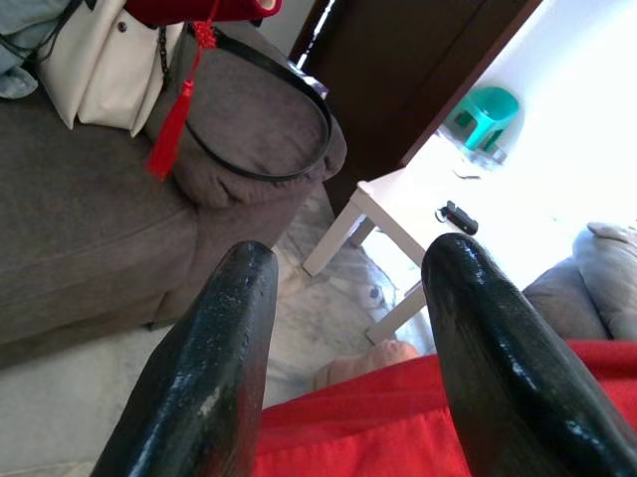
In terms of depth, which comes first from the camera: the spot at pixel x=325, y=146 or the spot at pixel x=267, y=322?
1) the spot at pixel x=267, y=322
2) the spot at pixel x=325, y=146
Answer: 1
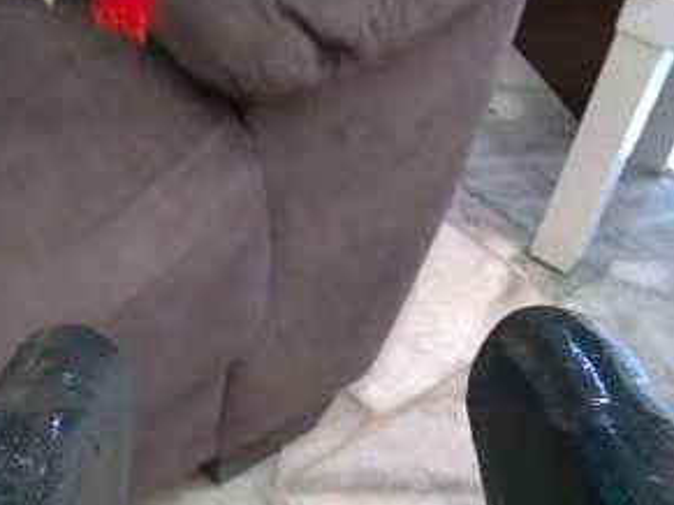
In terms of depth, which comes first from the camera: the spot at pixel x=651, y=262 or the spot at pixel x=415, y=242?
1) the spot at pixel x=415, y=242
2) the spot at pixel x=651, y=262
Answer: 1
